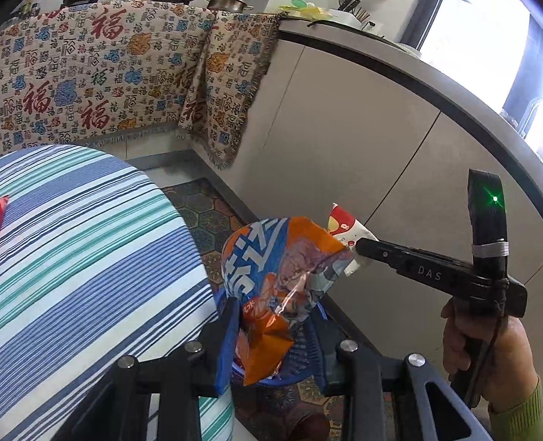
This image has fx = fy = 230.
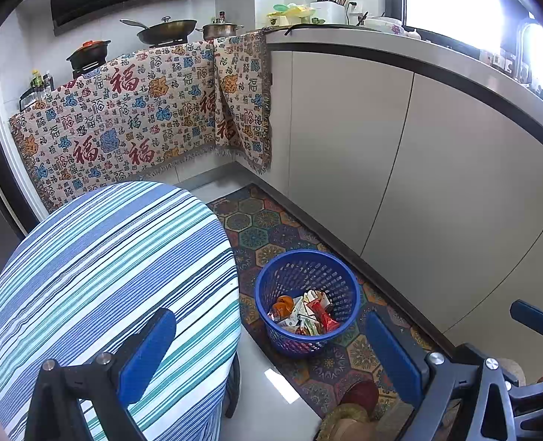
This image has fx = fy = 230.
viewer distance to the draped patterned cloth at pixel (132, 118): 782 millimetres
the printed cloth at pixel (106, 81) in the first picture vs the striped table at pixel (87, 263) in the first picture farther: The printed cloth
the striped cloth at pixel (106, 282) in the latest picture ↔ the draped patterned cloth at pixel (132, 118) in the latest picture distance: 814 millimetres
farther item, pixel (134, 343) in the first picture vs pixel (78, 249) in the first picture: Pixel (78, 249) in the first picture
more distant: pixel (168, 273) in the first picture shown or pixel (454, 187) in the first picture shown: Pixel (454, 187) in the first picture shown
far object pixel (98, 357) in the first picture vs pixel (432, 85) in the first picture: Pixel (432, 85) in the first picture
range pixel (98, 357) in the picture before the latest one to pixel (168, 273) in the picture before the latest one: 107 millimetres
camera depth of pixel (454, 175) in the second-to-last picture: 368 millimetres
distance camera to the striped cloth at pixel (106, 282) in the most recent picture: 278 millimetres
